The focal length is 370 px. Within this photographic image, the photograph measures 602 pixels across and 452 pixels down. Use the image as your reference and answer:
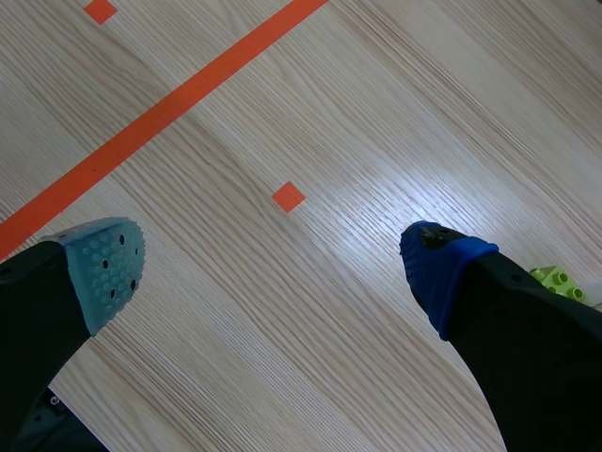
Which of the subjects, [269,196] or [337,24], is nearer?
[269,196]

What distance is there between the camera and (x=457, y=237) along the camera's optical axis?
3.92 inches

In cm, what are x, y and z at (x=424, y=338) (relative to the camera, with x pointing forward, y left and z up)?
(28.9, -9.3, -9.0)

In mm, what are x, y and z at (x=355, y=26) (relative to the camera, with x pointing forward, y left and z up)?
(337, -44, 182)

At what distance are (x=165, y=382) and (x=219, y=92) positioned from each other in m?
0.226

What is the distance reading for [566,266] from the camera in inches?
12.67

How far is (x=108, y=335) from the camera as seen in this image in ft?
0.836

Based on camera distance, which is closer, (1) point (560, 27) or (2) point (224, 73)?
(2) point (224, 73)

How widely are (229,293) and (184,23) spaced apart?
23.1 cm

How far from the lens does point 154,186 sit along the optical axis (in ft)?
0.919

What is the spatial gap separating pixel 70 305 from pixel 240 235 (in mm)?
194

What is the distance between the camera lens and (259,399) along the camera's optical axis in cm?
26.2

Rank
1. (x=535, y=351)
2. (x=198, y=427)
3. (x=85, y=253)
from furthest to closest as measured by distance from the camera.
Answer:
(x=198, y=427) → (x=85, y=253) → (x=535, y=351)

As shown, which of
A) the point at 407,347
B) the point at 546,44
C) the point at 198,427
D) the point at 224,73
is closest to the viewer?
the point at 198,427

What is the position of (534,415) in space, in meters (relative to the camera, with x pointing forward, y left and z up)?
(0.071, -0.044, -0.037)

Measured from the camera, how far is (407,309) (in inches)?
11.49

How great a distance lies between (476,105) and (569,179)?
11.2 cm

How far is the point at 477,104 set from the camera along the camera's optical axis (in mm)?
341

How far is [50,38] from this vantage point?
29.0 cm

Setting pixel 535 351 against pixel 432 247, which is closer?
pixel 535 351

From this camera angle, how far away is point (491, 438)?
0.923ft

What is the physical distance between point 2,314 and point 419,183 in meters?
0.295

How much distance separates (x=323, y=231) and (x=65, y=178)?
0.198 meters
